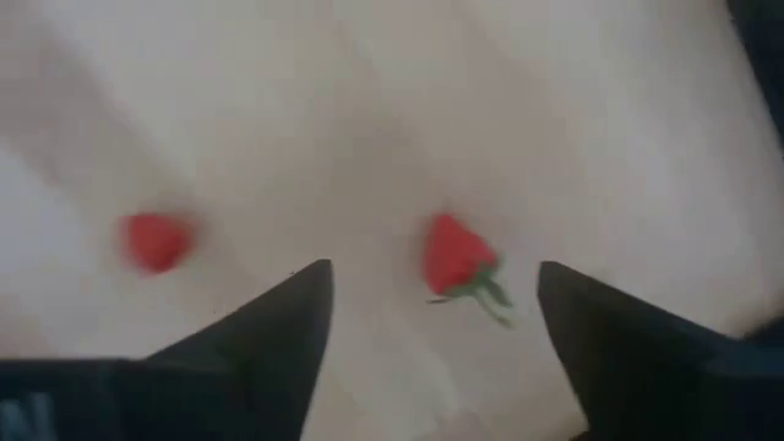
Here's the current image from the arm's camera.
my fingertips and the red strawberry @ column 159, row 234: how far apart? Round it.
12 cm.

